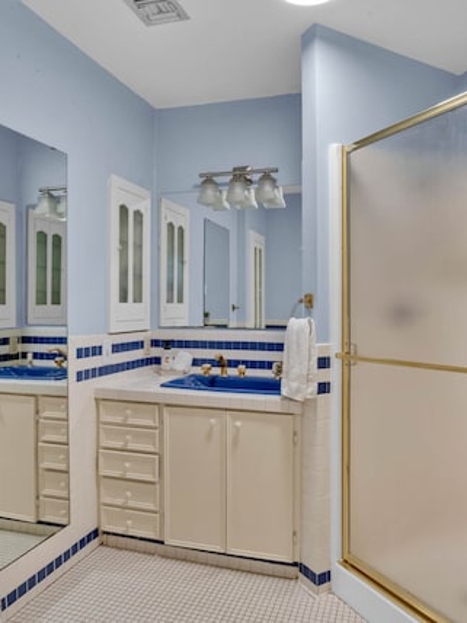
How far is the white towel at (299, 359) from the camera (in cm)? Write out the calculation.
Endpoints: (299, 317), (299, 401)
True span ~ 38.8 cm
Span in the image = 401 - 317 = 84 px
Focal length ~ 470 px
Depth = focal length * true span / span in the image = 470 * 38.8 / 84 = 217.1 cm
